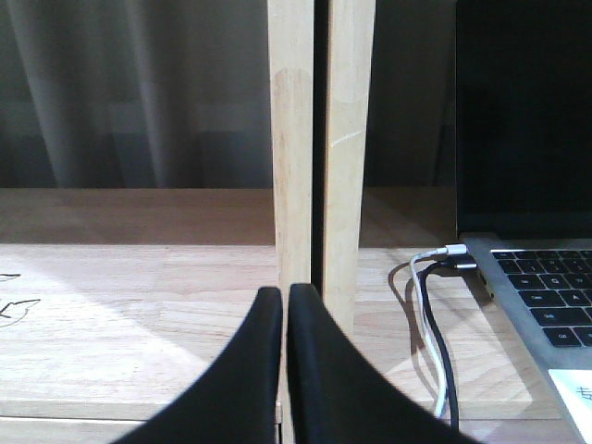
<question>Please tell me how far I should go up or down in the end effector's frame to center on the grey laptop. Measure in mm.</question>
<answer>The grey laptop is 48 mm up.</answer>
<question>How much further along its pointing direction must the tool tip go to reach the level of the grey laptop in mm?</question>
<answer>About 320 mm along the axis.</answer>
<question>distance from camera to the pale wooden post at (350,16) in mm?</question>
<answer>Estimated at 181 mm.</answer>
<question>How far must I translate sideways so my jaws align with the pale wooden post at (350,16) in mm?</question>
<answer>Looks like 27 mm to the right.</answer>
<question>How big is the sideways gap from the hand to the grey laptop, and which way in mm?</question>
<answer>Looks like 212 mm to the right.</answer>
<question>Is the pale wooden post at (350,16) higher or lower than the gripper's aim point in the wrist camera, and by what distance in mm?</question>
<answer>Roughly 74 mm up.</answer>
